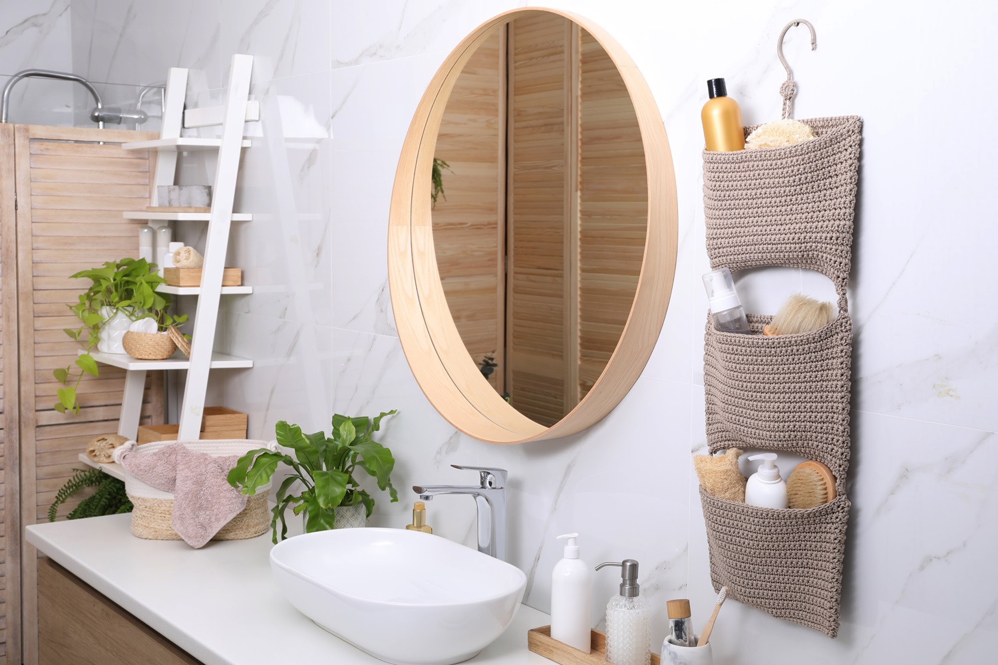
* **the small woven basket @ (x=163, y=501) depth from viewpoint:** 279.6 cm
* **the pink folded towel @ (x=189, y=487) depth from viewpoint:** 274.2 cm
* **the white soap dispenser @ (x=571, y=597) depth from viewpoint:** 223.7 cm
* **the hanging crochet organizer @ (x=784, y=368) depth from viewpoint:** 201.8 cm
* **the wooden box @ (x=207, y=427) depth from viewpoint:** 317.0 cm
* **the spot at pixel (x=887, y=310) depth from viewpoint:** 199.8 cm
